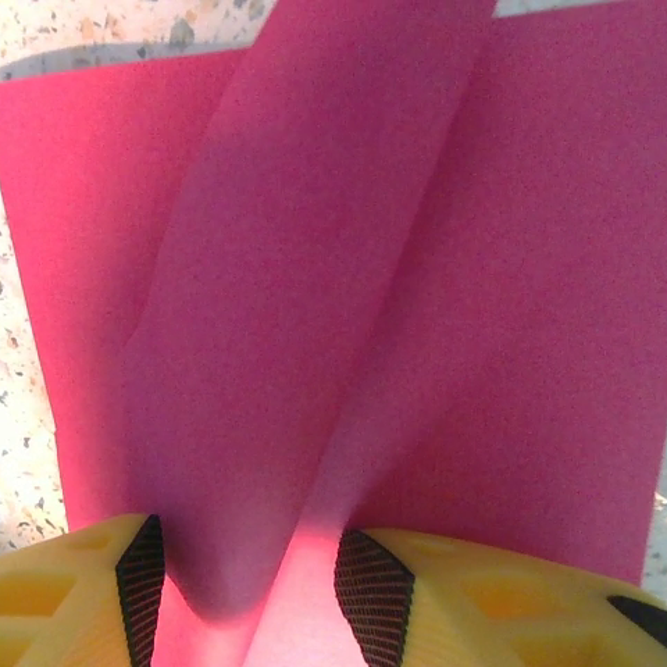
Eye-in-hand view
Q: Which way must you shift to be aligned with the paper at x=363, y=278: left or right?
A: right
